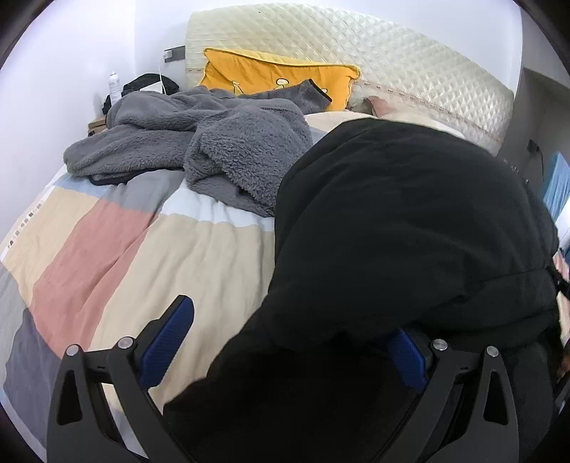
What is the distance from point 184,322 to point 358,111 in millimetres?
988

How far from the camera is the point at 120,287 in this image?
185 mm

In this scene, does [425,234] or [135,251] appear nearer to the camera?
[425,234]

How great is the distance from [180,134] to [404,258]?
0.399 metres

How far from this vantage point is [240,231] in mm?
257

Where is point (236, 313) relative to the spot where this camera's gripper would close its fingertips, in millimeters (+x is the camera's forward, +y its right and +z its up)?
(52, -40, -34)

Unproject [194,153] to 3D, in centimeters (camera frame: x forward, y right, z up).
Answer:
(28.8, -12.8, 12.0)

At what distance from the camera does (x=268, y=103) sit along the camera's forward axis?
398 mm

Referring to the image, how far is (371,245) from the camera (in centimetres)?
10.6

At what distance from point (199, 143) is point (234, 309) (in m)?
0.240

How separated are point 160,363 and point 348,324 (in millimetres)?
87

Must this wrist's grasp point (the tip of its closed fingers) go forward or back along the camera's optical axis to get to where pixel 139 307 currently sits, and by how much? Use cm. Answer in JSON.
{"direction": "forward", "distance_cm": 4.1}

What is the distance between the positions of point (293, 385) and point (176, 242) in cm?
19.9

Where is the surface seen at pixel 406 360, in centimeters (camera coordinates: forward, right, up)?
(7.3, 5.4, -5.4)

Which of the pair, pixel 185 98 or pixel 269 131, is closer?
pixel 269 131

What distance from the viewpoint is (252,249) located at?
23.8 cm

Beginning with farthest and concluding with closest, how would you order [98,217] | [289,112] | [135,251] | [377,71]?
[377,71], [289,112], [98,217], [135,251]

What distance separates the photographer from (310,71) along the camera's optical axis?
641mm

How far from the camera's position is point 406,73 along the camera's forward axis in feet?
2.090

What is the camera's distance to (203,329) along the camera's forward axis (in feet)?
0.546

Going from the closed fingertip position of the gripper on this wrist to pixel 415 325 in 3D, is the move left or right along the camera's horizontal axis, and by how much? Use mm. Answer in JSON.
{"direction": "right", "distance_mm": 65}

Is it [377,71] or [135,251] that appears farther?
[377,71]

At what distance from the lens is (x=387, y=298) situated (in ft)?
0.297

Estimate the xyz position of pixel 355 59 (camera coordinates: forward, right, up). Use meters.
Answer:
(0.655, 0.305, 0.728)

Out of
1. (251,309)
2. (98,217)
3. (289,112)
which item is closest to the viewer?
(251,309)

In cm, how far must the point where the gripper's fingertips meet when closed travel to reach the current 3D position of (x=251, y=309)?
7.0

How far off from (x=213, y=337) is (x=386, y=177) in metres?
0.176
